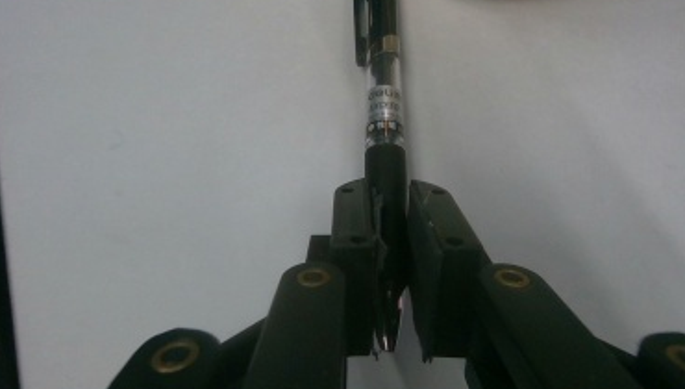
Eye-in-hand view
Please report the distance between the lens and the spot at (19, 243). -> 5.2 inches or so.
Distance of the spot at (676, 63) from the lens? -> Around 5.3 inches.
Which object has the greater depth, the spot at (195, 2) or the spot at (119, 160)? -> The spot at (195, 2) is deeper.
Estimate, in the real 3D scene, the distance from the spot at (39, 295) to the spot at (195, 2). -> Close to 4.7 inches.
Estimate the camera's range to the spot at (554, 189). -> Roughly 4.9 inches.
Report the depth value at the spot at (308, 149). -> About 5.3 inches.
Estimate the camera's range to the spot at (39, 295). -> It's roughly 5.0 inches from the lens.
